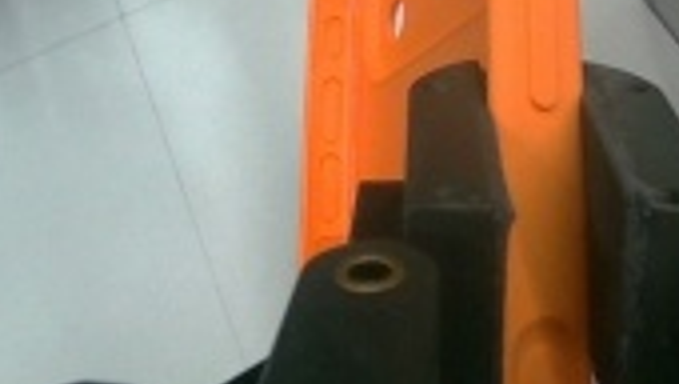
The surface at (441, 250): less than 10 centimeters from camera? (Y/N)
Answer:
Y
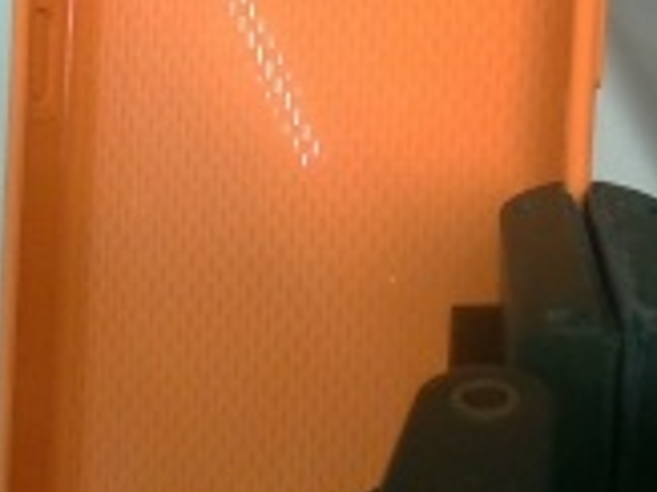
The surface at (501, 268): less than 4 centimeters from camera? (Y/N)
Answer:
N
